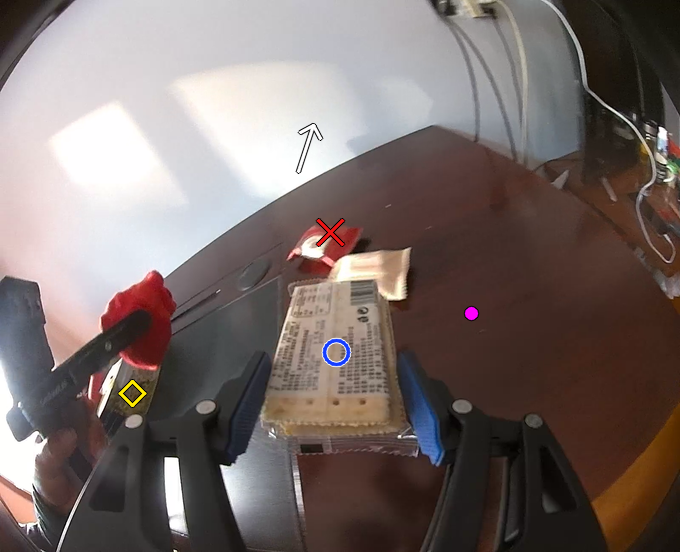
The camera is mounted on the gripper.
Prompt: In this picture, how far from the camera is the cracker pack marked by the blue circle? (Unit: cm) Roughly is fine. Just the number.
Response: 12

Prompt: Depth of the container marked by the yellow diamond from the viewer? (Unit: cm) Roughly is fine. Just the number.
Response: 27

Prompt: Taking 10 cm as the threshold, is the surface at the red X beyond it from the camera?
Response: Yes

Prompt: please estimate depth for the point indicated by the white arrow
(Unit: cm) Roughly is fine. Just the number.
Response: 42

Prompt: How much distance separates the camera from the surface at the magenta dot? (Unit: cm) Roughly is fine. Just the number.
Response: 18

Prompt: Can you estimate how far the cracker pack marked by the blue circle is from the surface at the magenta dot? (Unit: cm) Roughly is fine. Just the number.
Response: 12

